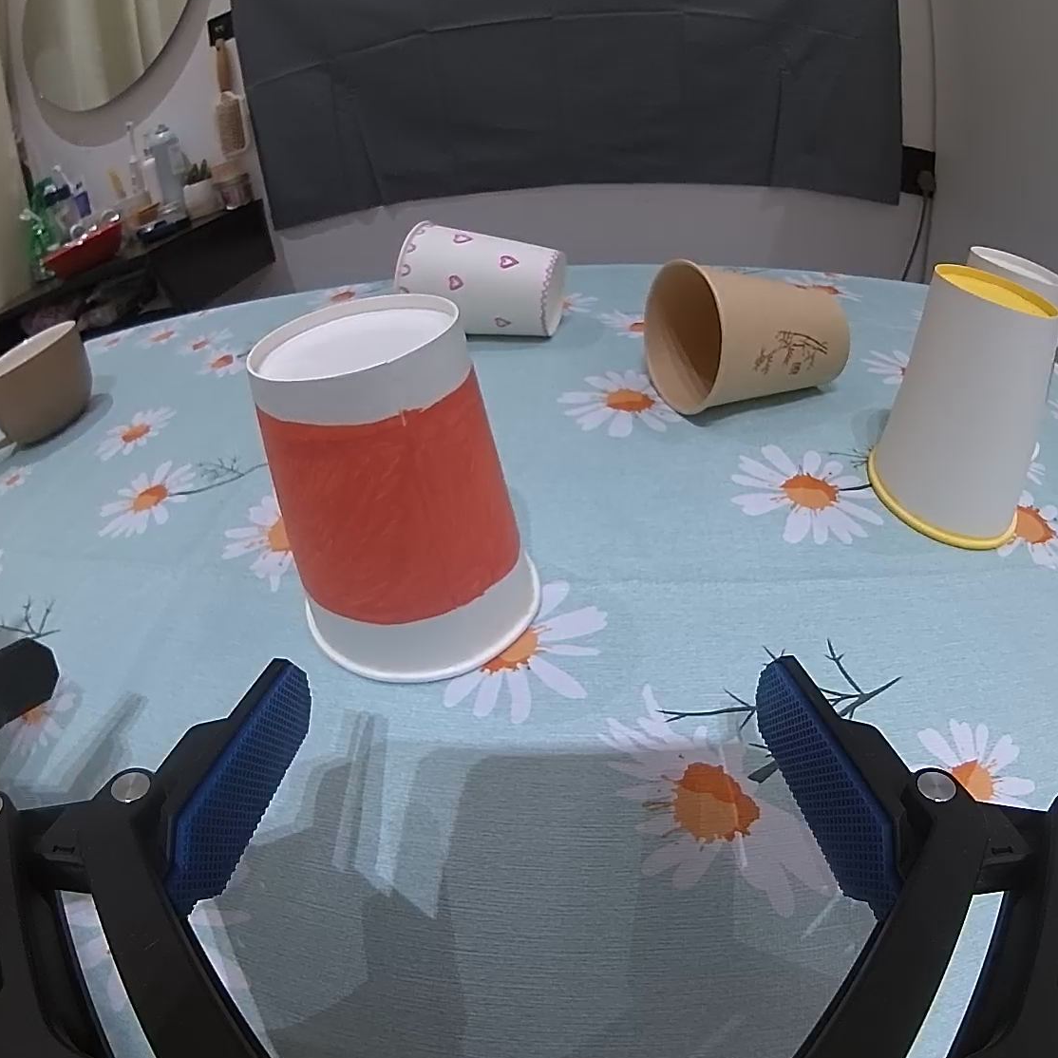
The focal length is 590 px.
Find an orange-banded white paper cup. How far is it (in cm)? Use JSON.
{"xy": [398, 490], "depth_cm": 12.9}
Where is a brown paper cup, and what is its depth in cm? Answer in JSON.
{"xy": [745, 338], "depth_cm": 22.1}
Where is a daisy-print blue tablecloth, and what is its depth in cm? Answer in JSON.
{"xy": [621, 556], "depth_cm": 19.4}
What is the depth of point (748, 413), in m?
0.258
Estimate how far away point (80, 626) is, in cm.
18.4
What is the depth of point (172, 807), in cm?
6.2
